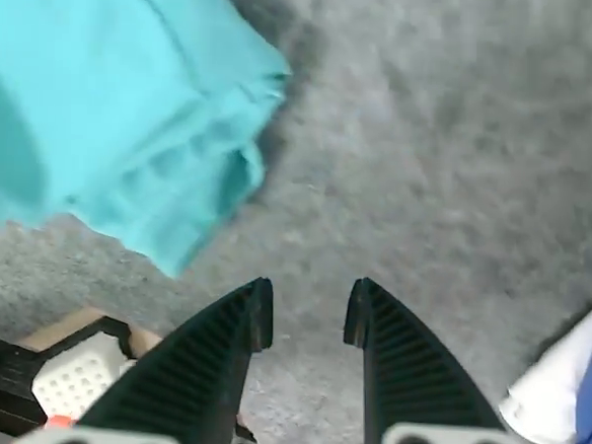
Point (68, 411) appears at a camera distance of 0.26 m.
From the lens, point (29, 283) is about 0.24 m away.
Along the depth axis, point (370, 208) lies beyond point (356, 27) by 0.04 m.
